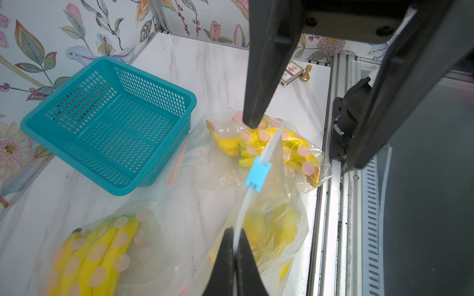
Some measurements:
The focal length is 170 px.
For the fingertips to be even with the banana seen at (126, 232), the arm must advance 14.8 cm.
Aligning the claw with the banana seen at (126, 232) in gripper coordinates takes 20.6 cm to the left and 19.5 cm down.
